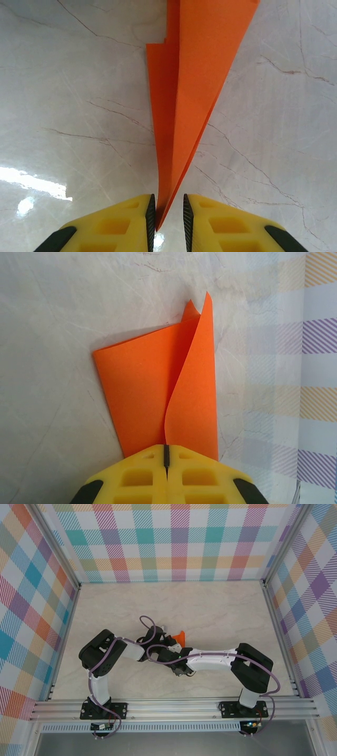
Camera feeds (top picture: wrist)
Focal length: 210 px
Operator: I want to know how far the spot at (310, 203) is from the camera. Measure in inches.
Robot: 5.4 in
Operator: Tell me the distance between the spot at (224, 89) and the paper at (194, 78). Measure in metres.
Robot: 0.023 m
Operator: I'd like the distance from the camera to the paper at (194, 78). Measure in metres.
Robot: 0.101 m
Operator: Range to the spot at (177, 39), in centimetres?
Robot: 10.2 cm
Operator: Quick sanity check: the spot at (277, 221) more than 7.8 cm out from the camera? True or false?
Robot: true
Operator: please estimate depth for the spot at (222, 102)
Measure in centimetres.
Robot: 11.5 cm
